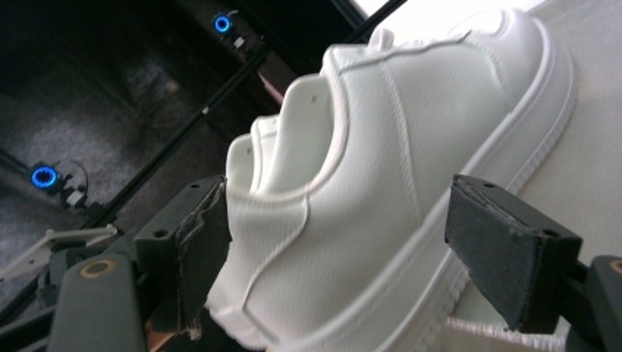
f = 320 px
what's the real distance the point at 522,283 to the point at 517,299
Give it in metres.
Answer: 0.005 metres
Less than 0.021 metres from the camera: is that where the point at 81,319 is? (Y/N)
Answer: N
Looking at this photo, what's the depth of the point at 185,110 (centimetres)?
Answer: 129.2 centimetres
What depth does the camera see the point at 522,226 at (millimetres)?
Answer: 69 millimetres
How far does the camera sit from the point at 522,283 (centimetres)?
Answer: 6.8 centimetres
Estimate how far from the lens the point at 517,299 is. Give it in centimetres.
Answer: 7.1 centimetres
